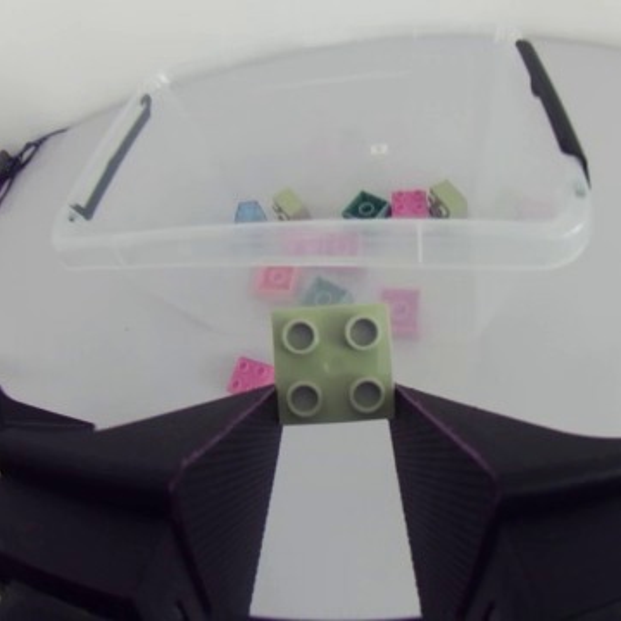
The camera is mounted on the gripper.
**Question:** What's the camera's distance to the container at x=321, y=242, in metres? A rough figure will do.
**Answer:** 0.15 m.

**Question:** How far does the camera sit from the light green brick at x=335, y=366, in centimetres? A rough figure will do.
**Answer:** Close to 10 cm.

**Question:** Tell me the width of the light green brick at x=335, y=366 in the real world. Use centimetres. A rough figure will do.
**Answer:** I'd say 3 cm.

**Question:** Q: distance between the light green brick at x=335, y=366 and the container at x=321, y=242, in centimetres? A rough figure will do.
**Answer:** About 6 cm.

